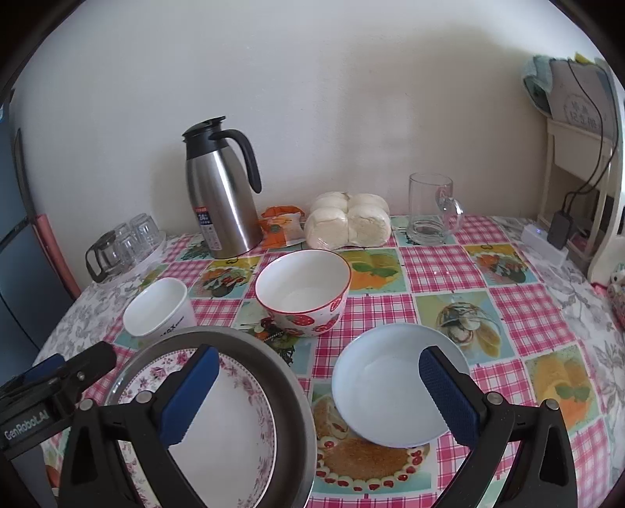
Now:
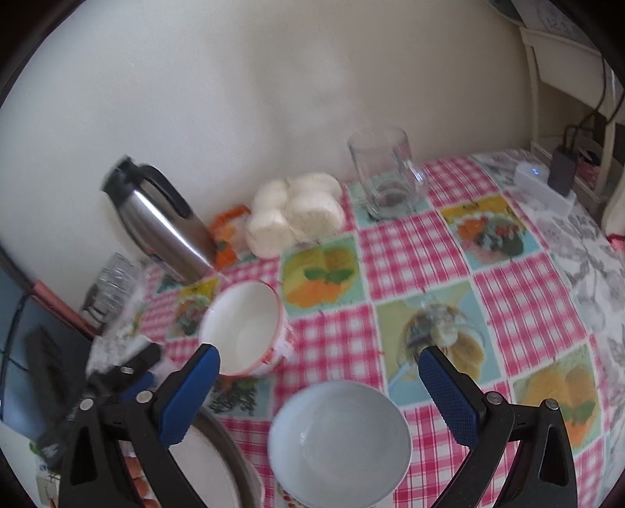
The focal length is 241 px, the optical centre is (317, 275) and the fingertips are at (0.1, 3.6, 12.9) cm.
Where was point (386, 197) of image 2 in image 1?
[423, 229]
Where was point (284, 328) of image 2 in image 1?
[346, 292]
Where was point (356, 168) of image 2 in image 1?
[409, 198]
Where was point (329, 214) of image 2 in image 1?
[384, 225]
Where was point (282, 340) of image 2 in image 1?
[342, 302]
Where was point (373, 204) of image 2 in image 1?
[413, 231]
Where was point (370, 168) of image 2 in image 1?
[422, 200]
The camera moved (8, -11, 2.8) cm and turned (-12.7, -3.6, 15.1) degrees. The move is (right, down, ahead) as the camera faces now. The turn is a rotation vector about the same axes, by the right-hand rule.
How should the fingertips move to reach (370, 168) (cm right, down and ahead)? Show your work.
Match in image 1: (422, 200)
Lens distortion: too large to triangulate
Depth ≈ 28.6 cm
Right of the camera ≈ 7.0 cm
Down from the camera ≈ -14.0 cm
Offset = (right, down, depth) − fingertips = (7.0, -14.0, 28.6) − (0.1, 3.6, 12.9) = (6.9, -17.6, 15.7) cm
Between the fingers? no
